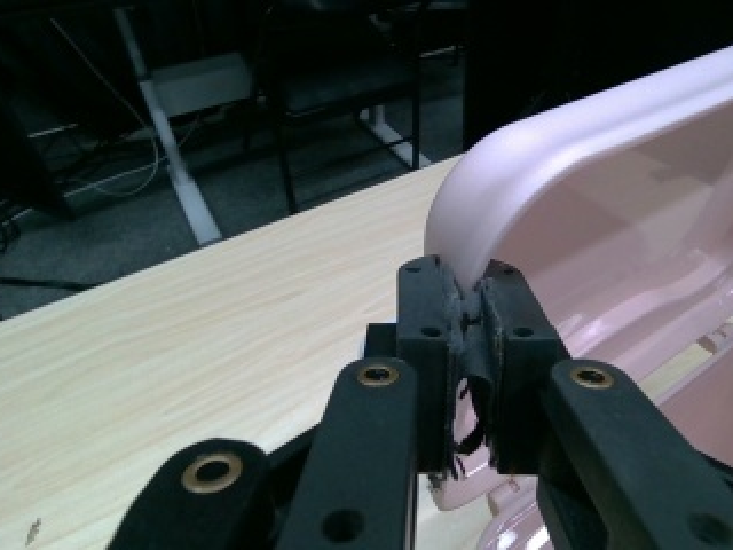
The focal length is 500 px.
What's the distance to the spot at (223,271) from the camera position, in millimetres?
Approximately 504 millimetres.

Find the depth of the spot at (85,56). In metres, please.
About 1.580 metres from the camera.

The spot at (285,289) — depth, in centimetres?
That's 47.7 centimetres.

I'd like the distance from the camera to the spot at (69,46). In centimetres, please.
I'd estimate 158.4 centimetres.

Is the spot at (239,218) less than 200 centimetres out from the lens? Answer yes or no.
Yes.

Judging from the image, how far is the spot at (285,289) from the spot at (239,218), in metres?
It comes to 1.196 metres.

